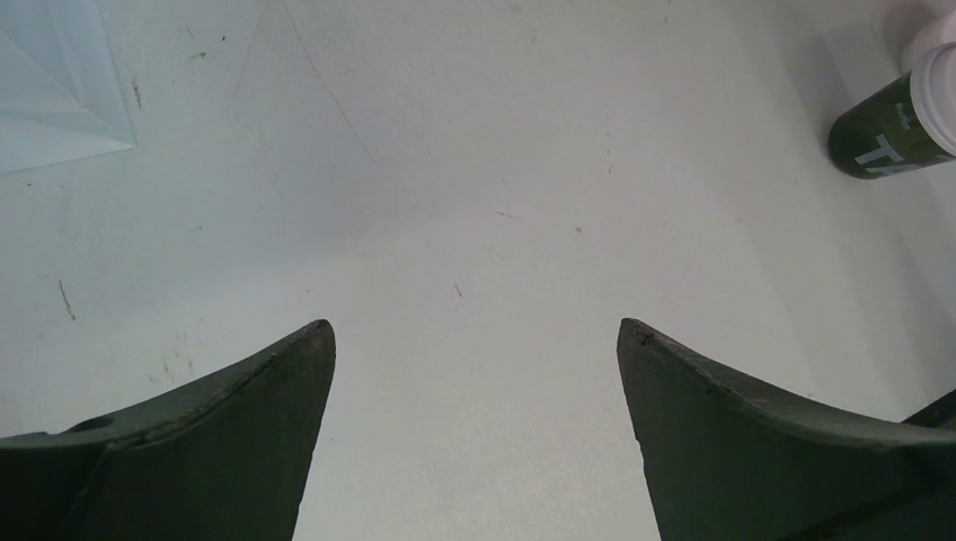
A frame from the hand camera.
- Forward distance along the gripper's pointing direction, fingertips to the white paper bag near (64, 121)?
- 6.1 inches more.
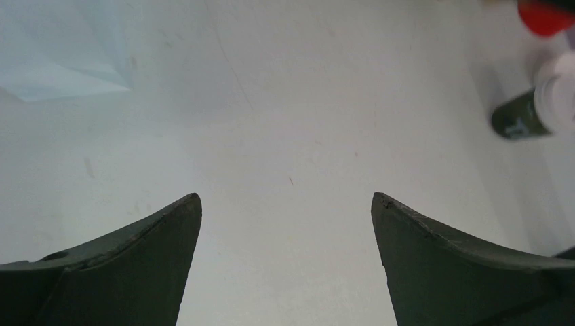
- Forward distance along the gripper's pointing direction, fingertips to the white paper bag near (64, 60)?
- 6.8 inches more.
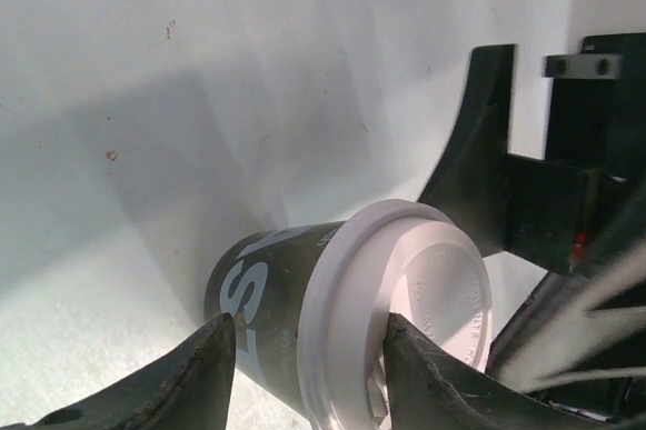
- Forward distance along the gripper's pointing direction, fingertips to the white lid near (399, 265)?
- 0.3 inches more.
